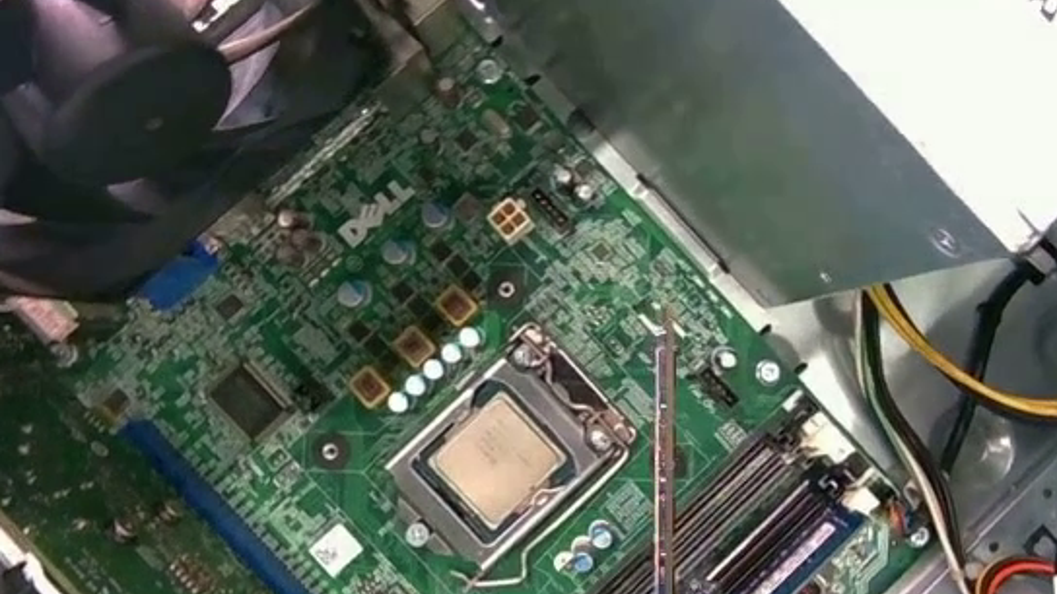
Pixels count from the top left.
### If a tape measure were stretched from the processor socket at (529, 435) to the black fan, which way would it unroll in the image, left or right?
left

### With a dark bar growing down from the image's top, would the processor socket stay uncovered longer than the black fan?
yes

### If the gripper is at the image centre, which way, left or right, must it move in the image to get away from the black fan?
right

